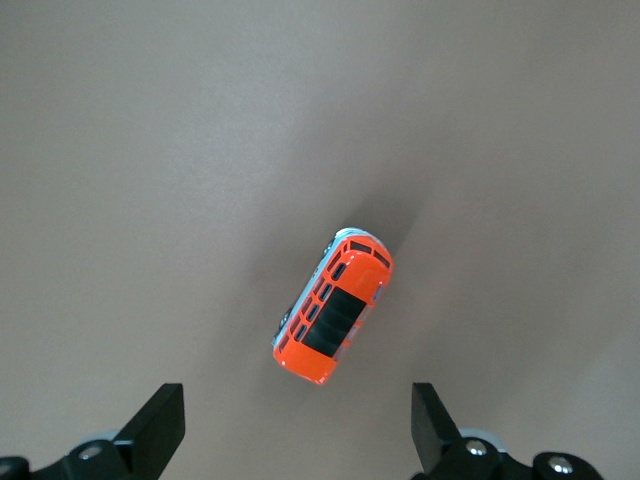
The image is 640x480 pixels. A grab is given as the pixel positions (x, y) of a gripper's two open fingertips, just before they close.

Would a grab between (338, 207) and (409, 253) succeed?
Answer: No

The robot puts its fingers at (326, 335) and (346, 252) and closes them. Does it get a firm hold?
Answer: No

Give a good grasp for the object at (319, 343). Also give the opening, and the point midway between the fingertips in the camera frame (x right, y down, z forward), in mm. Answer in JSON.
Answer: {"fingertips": [[296, 279], [368, 318]], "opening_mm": 68, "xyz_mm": [8, 44, 313]}

